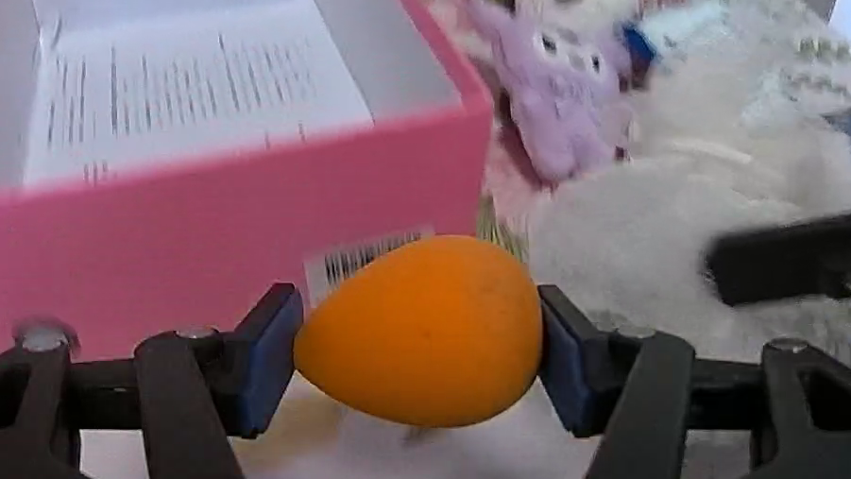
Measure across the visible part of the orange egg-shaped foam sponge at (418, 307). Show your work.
Physical size ≈ 3.6 cm
Edges: (418, 241), (418, 426)
Size in pixels = 426 − 241 = 185 px
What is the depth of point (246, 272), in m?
0.239
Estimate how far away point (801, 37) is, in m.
0.494
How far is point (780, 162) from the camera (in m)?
0.155
